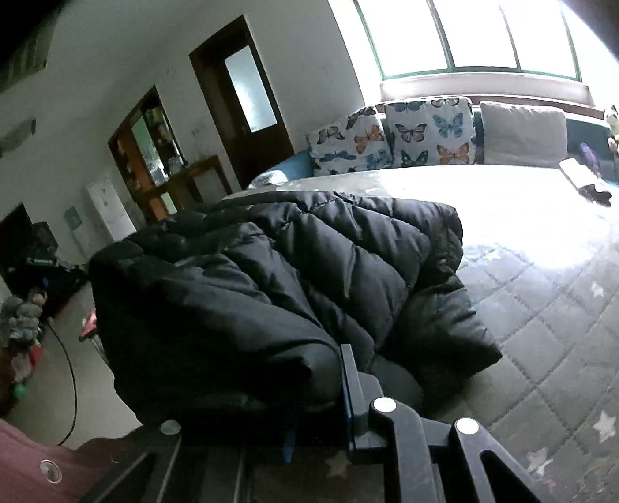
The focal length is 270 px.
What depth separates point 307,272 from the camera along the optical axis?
0.422 ft

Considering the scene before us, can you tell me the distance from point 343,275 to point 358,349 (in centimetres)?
3.5

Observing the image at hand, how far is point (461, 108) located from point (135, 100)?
375.8 centimetres

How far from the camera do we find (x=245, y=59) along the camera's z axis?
7.259 ft

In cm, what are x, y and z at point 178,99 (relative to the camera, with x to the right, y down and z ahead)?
(-148.6, -178.6, 253.5)

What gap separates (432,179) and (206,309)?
493 mm

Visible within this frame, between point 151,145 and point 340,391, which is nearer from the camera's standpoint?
point 340,391

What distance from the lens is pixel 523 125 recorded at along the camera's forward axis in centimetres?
106.7

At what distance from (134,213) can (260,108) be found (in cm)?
282.5

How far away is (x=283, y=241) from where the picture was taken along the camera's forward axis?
13.6 cm

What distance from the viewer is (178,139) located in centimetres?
283.8

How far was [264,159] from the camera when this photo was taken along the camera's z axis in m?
2.663

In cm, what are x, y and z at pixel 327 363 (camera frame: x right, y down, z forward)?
(0.6, 3.6, 8.3)

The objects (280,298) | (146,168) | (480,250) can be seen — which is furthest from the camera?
(146,168)

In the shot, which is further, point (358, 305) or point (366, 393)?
point (358, 305)

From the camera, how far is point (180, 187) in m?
2.961

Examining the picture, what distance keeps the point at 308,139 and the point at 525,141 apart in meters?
1.478

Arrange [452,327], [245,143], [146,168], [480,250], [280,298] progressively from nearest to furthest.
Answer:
[280,298] < [452,327] < [480,250] < [245,143] < [146,168]

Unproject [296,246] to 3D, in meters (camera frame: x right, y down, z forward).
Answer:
(-0.006, -0.002, 0.136)

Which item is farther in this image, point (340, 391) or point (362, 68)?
point (362, 68)

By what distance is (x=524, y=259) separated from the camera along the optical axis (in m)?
0.197

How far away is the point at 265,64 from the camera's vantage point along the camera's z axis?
192.4 cm

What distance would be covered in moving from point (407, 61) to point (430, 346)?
269.6 centimetres
